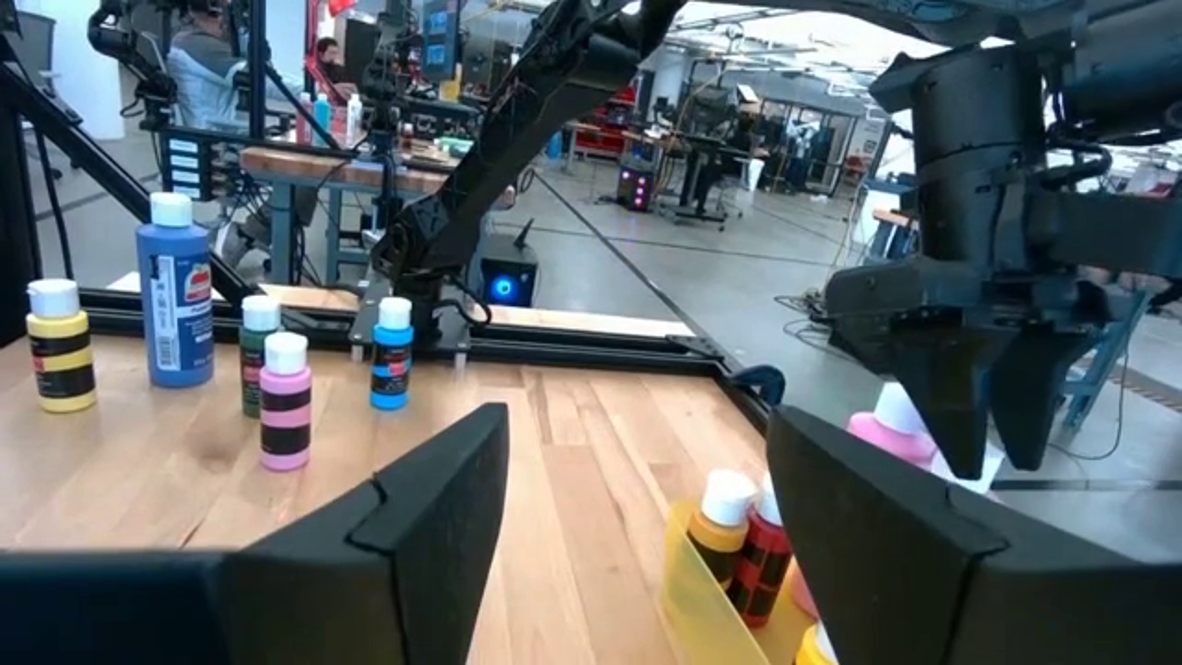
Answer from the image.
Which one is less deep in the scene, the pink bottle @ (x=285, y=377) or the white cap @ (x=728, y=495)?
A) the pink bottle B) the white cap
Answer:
B) the white cap
